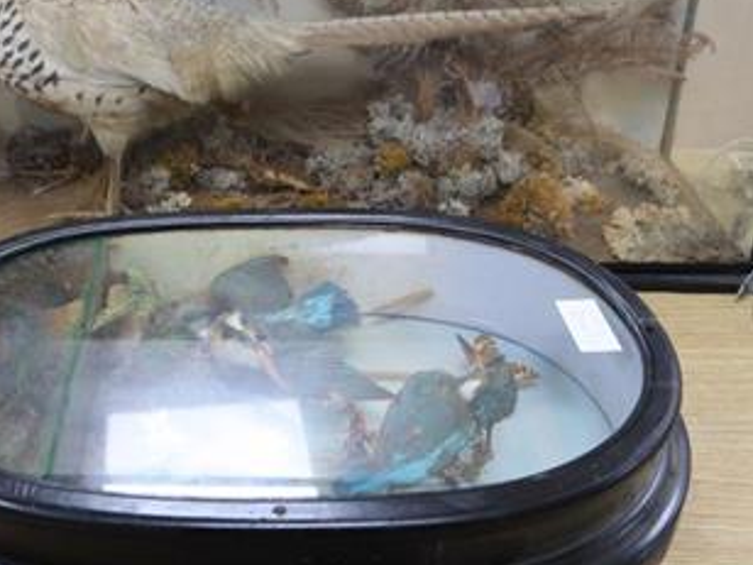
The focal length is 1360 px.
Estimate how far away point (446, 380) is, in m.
1.007
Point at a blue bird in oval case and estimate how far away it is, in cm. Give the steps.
Position in the image: (416, 436)
Edges: (360, 495), (463, 380)
Size in the image = sqrt((463 - 360)^2 + (495 - 380)^2) = 154 px
True size ≈ 10.8 cm
Distance from the camera = focal length * true size / size in the image = 1360 * 10.8 / 154 = 95.4 cm
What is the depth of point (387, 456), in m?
0.926
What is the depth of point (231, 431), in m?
0.953
